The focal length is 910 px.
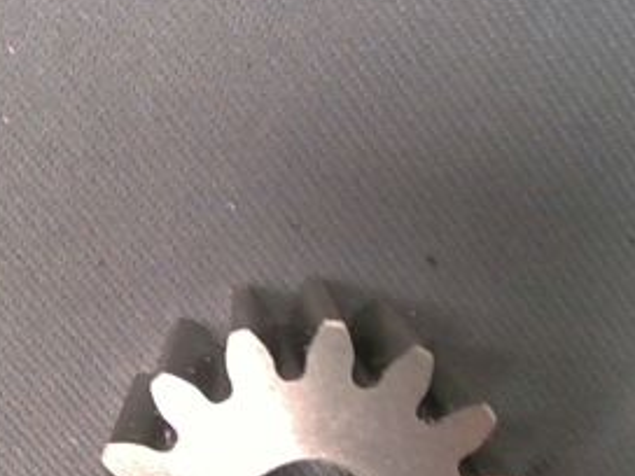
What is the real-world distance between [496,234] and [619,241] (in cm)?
1.5

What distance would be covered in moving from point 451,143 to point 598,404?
0.120 ft

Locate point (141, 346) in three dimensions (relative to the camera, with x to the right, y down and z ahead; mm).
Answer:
(-21, 13, 106)

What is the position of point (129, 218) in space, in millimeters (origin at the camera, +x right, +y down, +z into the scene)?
(-22, -2, 105)

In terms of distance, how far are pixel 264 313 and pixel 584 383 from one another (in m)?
0.040

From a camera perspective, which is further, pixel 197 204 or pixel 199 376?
pixel 197 204

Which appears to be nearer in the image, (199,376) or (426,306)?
(199,376)

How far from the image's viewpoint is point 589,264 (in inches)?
4.32

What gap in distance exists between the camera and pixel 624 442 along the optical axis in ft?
0.368

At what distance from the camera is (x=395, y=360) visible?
8.3cm

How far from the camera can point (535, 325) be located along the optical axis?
0.360 ft

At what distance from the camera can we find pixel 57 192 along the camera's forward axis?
10.4 centimetres

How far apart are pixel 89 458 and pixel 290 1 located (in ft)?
0.194

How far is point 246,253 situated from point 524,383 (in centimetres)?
3.7

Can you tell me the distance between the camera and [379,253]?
10.7 centimetres

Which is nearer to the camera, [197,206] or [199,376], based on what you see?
[199,376]

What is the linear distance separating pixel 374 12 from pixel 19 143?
4.3cm

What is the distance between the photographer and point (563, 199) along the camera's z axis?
0.109 m

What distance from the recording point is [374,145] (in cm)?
10.6

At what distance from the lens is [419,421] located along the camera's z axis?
82mm

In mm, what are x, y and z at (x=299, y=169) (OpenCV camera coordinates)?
(-2, -8, 106)
